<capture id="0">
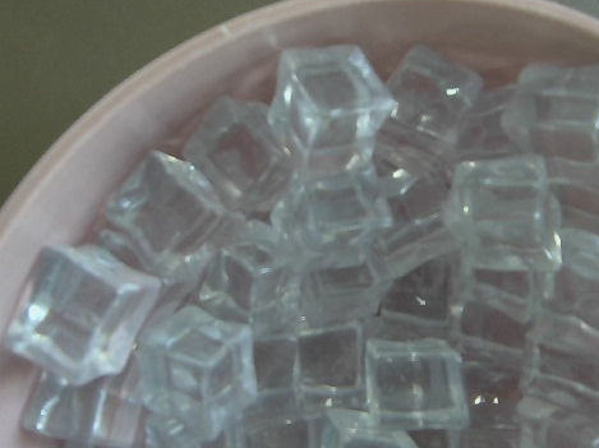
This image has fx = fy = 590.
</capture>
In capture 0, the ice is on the left.
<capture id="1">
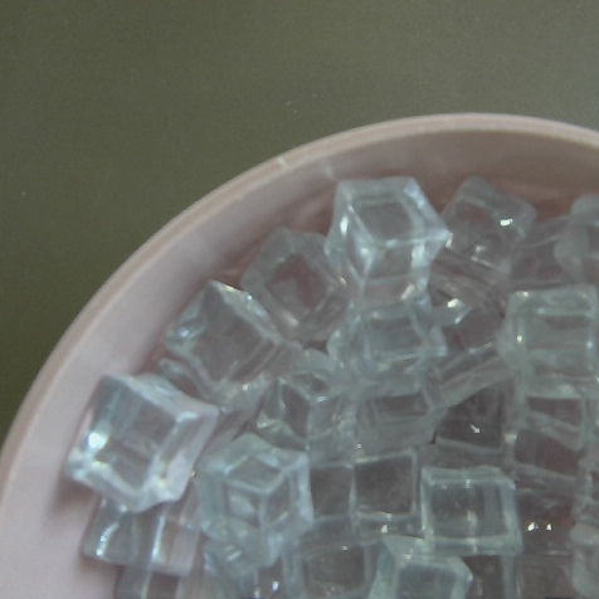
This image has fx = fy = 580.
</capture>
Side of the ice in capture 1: left.
